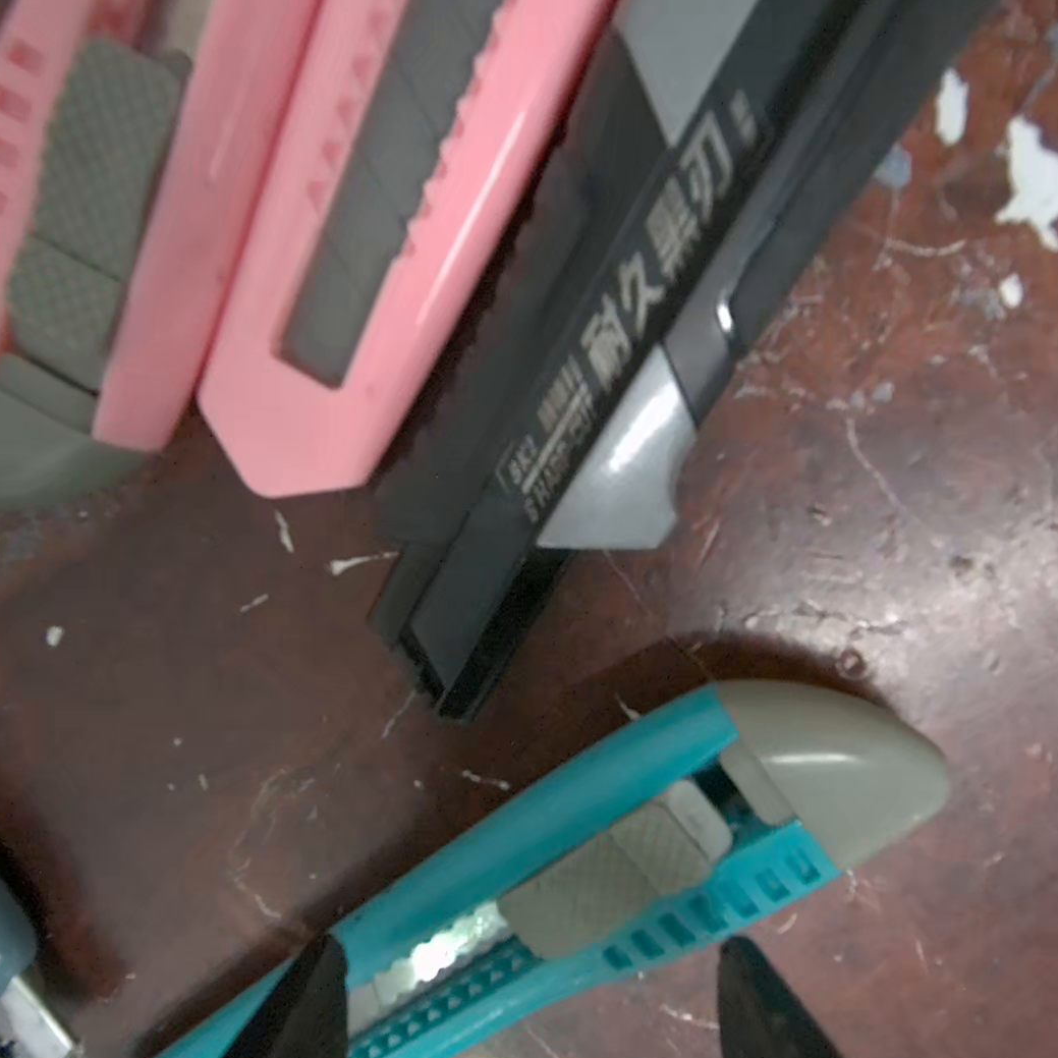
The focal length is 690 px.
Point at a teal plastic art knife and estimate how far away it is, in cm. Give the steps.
Location: (743, 793)
Endpoints: (558, 768), (660, 965)
Span in the image = √((660 - 558)² + (965 - 768)²) = 222 px
Actual span ≈ 3.2 cm
Depth = focal length · actual span / span in the image = 690 · 3.2 / 222 = 9.9 cm
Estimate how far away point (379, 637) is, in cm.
10.5
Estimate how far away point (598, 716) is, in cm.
10.7
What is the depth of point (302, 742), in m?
0.11
